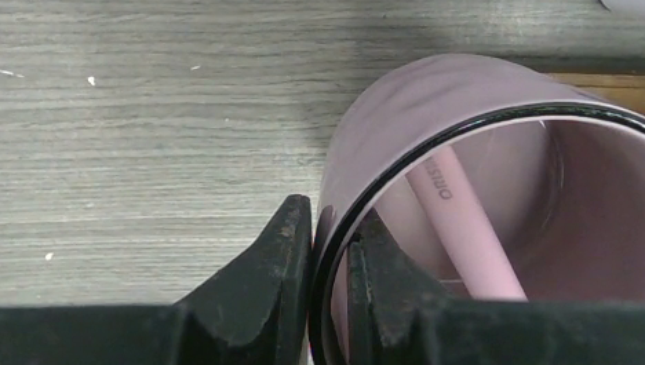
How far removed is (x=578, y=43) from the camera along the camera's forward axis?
0.727 ft

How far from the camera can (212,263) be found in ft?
0.796

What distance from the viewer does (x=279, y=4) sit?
0.675 ft

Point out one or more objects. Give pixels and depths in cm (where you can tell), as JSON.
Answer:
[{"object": "pink toothbrush", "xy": [461, 232], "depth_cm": 15.4}, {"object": "mauve cup", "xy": [441, 101]}]

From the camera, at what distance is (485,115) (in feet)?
0.351

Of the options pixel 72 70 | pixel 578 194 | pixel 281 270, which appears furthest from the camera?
pixel 72 70

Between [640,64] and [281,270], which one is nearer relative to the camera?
[281,270]

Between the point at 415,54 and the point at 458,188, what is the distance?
0.252 feet

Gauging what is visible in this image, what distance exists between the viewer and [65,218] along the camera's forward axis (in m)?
0.229

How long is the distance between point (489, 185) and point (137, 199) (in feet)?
0.426

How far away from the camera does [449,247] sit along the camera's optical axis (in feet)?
0.510

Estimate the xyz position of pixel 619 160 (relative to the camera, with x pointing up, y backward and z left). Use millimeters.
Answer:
(5, -146, -74)

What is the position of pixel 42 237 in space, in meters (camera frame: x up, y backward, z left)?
(-0.021, -0.231, 0.107)

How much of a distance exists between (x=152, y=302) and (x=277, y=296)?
0.577 feet

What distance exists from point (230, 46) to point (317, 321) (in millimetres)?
125

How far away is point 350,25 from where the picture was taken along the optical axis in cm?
21.1

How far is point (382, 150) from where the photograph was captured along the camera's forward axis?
11.7 cm

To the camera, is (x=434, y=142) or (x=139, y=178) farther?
(x=139, y=178)
